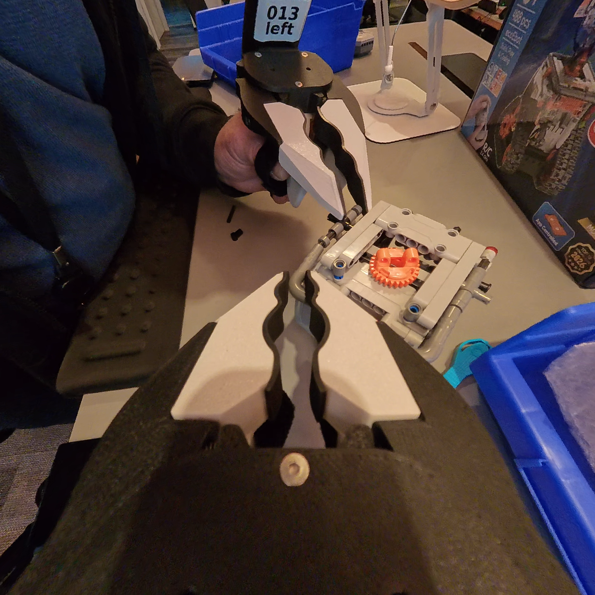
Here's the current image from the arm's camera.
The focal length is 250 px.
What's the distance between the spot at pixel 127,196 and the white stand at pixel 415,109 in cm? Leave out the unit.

49.0

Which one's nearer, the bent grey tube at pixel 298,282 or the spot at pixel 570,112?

bent grey tube at pixel 298,282

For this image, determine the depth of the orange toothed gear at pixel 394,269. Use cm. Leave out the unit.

14.7

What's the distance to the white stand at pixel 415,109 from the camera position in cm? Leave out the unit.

44.7

